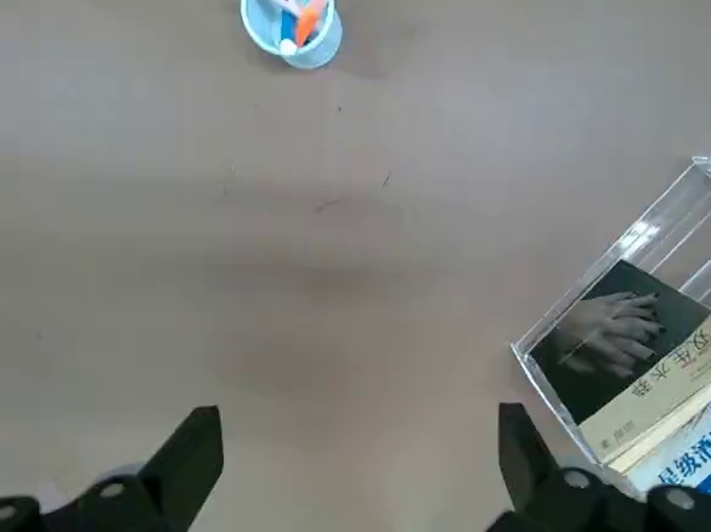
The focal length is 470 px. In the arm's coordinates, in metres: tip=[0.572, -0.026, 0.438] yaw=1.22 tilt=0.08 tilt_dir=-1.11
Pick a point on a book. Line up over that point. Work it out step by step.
Book: pixel (622, 337)
Going straight down, the gripper lands at: (404, 226)
Offset right in the image: about 0.230 m
Offset up in the image: about -0.102 m
Image right, in the arm's axes = (cos(yaw), sin(yaw)) = (cos(1.22), sin(1.22)) = (0.344, 0.939)
Image up, in the arm's axes = (-sin(yaw), cos(yaw)) = (-0.939, 0.344)
Move = offset right * image right + offset up * image up = 0.230 * (0.344, 0.939) + (-0.102) * (-0.939, 0.344) = (0.175, 0.181) m
New position = tip + move = (0.572, -0.026) + (0.175, 0.181) = (0.747, 0.155) m
Distance to move = sqrt(0.175^2 + 0.181^2) = 0.252 m
Already lined up (within 0.02 m)? 0.252 >= 0.02, so no
